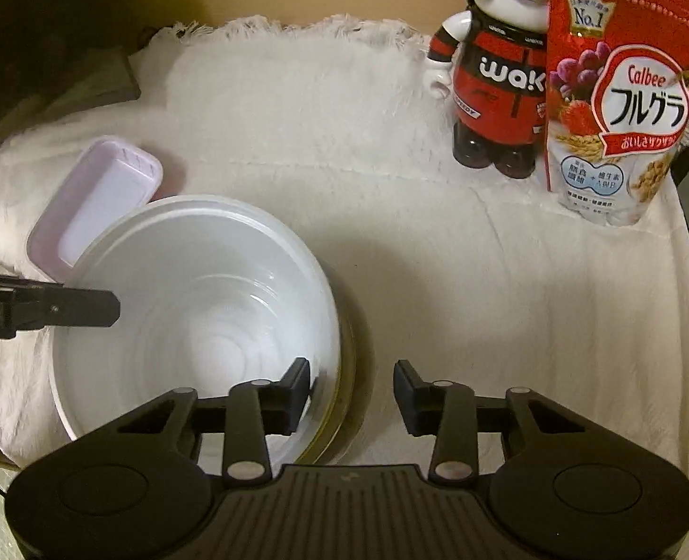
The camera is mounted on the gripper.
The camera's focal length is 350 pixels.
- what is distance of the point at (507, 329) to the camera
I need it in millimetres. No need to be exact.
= 247
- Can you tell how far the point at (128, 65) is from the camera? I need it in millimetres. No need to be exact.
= 287
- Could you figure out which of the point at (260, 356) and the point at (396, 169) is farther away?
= point at (396, 169)
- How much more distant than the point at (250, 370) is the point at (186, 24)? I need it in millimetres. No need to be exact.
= 167
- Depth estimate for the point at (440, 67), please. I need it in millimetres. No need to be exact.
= 248
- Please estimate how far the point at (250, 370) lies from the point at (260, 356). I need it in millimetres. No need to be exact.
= 9
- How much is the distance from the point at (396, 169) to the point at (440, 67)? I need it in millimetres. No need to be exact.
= 109
